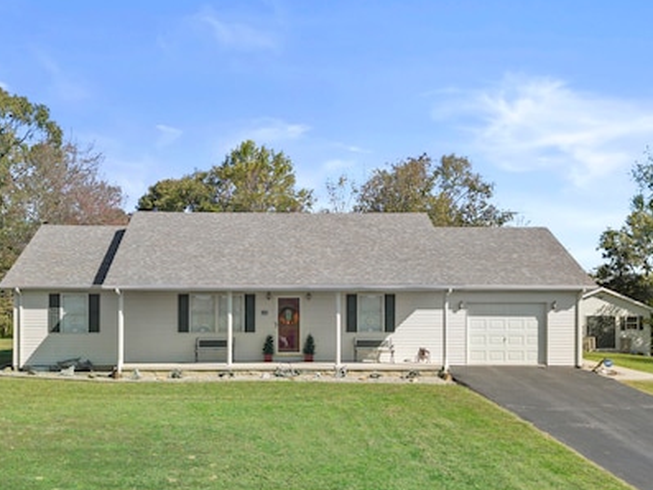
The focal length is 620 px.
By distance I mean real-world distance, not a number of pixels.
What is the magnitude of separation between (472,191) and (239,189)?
49.0 ft

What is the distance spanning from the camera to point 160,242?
1996 centimetres

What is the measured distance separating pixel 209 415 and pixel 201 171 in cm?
3176

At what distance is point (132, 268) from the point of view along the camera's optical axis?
59.4ft

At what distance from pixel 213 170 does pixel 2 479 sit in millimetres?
35005

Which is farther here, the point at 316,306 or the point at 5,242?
the point at 5,242

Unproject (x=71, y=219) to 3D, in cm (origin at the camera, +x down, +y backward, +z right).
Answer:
(-155, -3748, -1565)

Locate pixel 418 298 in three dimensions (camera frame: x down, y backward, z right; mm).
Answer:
(1669, -19269, 2803)

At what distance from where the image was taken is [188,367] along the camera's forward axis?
1736 centimetres

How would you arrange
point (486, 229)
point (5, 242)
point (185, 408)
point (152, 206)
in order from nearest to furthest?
1. point (185, 408)
2. point (486, 229)
3. point (5, 242)
4. point (152, 206)

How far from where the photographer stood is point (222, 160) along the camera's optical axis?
41554 mm

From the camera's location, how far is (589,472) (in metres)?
9.08

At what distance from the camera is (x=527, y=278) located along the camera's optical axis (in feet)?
63.5

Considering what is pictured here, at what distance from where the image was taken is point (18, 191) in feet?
124

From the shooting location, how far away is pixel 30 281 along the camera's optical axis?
18.0m

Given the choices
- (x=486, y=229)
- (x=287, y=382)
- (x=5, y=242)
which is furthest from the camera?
(x=5, y=242)

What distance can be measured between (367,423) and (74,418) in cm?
575

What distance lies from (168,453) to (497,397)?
27.3ft

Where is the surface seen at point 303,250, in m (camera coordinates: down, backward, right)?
(0.21, -20.02, -0.77)

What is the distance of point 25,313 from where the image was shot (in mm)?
18240

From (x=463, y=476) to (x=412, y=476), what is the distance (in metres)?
0.72

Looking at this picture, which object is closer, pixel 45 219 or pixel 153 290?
pixel 153 290

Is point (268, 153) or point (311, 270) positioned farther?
point (268, 153)
